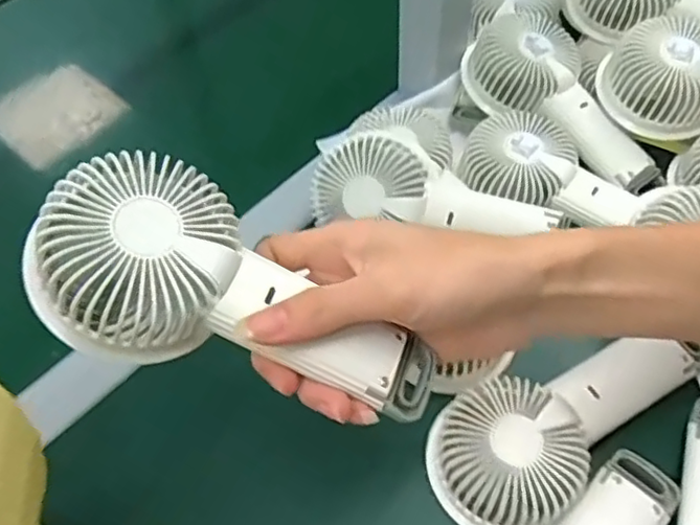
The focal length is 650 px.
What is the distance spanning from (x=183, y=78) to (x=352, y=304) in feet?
2.115

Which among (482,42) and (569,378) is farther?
(482,42)

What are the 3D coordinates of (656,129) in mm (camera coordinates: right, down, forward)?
(220, -96, 470)

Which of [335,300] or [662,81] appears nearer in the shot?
[335,300]

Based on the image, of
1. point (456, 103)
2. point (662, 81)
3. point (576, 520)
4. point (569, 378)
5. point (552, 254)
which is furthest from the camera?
point (456, 103)

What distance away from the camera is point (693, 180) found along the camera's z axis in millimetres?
465

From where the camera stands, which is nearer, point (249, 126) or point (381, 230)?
point (381, 230)

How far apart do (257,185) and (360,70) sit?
215mm

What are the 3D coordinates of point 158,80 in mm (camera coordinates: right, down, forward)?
(-239, -228, 815)

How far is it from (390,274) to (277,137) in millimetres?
663

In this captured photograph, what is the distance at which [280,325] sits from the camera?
266 millimetres

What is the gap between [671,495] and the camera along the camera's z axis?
14.10 inches

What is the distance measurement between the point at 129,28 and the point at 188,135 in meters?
0.148

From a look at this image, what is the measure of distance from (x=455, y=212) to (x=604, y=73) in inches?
6.90

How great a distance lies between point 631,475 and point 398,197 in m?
0.212

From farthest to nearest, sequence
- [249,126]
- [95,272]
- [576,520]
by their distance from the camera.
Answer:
[249,126] > [576,520] > [95,272]

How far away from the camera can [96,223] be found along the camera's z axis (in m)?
0.258

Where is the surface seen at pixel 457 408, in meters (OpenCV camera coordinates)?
(0.062, 0.084, 0.376)

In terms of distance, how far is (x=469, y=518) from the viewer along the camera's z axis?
36.8 cm

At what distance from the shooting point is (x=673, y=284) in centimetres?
30.7

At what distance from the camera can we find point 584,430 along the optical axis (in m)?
0.367

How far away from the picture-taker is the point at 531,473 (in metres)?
0.352

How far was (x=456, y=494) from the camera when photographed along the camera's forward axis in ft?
1.207
